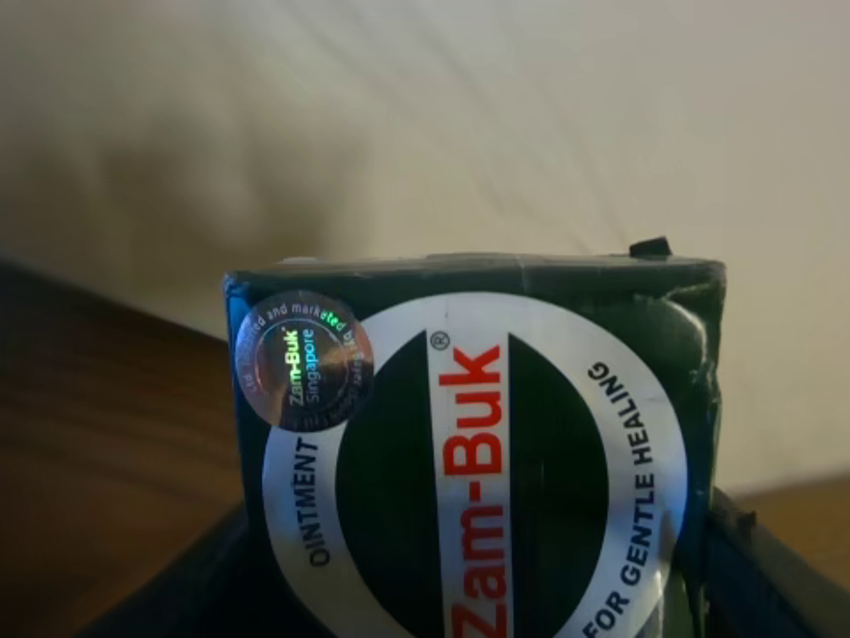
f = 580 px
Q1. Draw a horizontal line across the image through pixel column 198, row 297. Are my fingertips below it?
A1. Yes.

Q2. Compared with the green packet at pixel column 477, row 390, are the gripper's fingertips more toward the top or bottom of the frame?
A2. The gripper's fingertips are nearer the bottom of the frame than the green packet at pixel column 477, row 390.

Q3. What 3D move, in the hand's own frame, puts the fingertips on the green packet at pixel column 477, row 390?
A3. Along the gripper's own axes, the green packet at pixel column 477, row 390 is offset from the fingertips by 0.2 centimetres to the right, 3.4 centimetres up and 1.2 centimetres back.

